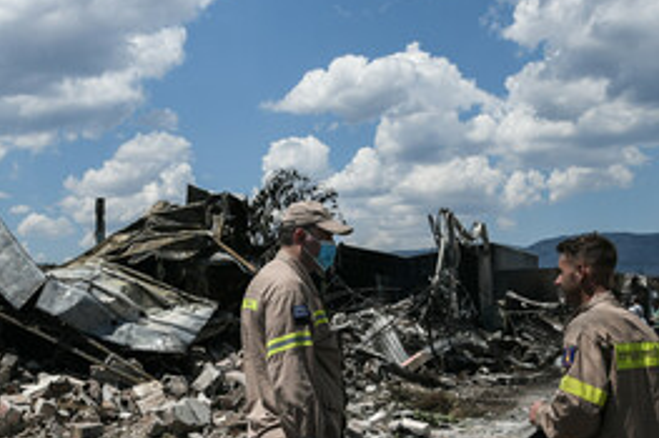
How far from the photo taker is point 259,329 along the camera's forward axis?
3870 millimetres

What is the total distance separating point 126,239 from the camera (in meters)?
17.8

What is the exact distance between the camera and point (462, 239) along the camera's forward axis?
24844 millimetres

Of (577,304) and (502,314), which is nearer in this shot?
(577,304)

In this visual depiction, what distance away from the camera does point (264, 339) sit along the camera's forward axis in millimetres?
3854

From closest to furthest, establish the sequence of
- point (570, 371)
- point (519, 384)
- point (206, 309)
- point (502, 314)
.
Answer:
point (570, 371) < point (206, 309) < point (519, 384) < point (502, 314)

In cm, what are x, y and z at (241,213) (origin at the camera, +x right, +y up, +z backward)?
(-177, 9, -1922)

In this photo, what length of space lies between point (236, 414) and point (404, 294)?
13158 millimetres

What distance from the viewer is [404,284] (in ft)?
84.4

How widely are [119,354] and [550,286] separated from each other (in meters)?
16.6

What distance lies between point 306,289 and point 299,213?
14.0 inches

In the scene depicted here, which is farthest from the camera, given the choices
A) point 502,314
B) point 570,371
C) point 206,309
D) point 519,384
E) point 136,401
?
point 502,314

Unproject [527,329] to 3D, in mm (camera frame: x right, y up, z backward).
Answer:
(5012, -2866, -25297)

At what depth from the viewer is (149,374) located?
537 inches

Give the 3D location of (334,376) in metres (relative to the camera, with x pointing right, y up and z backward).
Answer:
(0.02, -0.65, -3.93)

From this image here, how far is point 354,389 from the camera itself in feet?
51.9

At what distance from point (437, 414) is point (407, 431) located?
2078 mm

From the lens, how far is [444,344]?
20.3m

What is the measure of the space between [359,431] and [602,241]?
840 centimetres

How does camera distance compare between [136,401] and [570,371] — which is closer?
[570,371]

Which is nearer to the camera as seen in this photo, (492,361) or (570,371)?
(570,371)

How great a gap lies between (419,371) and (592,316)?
14211 millimetres

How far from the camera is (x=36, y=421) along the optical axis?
437 inches
